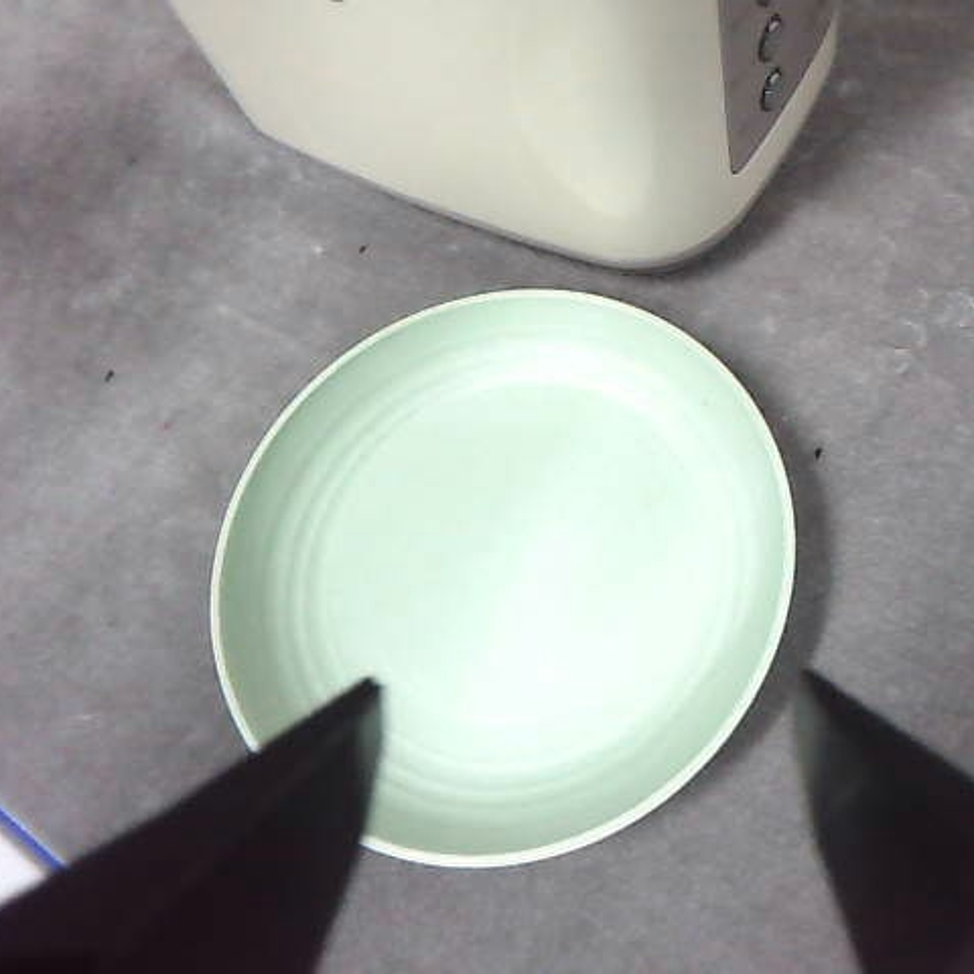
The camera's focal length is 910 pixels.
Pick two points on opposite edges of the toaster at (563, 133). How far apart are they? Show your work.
Physical size ≈ 23.0 cm
Endpoints: (268, 133), (796, 133)
Apparent size = 796 - 268 = 528 px
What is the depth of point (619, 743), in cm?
29.1
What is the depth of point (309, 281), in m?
0.40
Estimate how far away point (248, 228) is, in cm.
41.8
